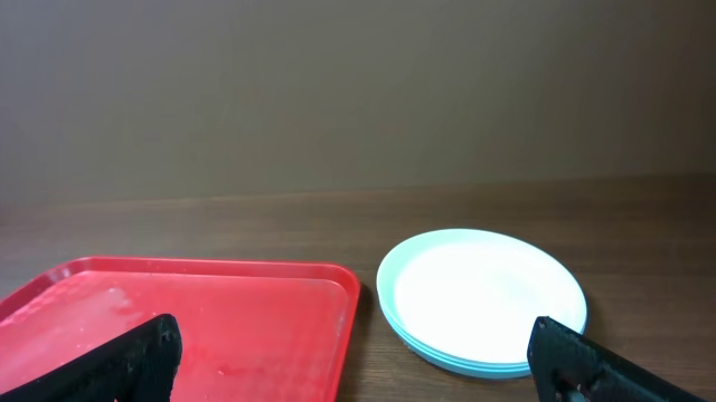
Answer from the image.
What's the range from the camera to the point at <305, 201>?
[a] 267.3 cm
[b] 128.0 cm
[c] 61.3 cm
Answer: c
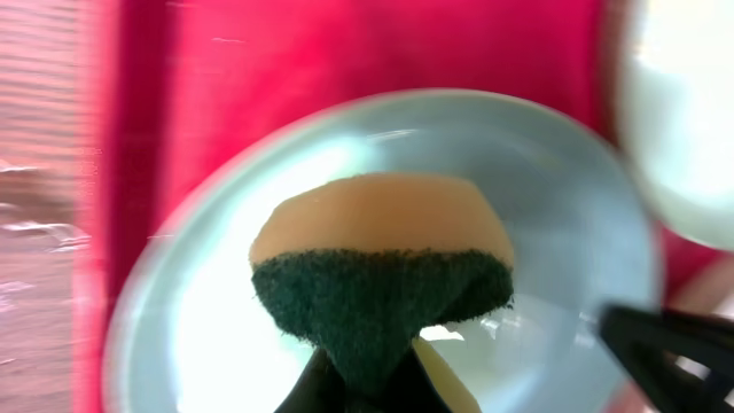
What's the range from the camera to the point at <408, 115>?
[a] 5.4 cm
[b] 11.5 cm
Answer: b
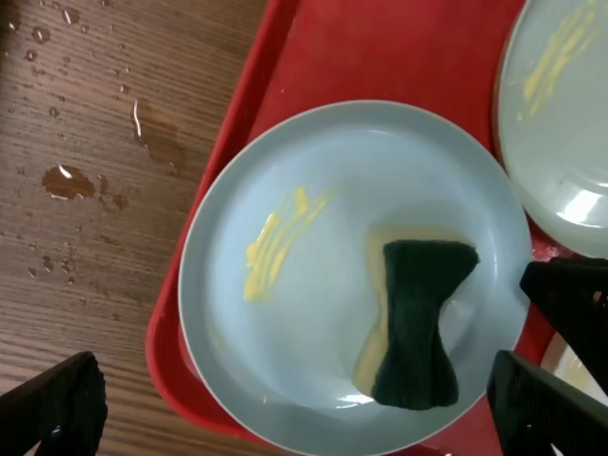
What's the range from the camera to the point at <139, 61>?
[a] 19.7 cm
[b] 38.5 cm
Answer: a
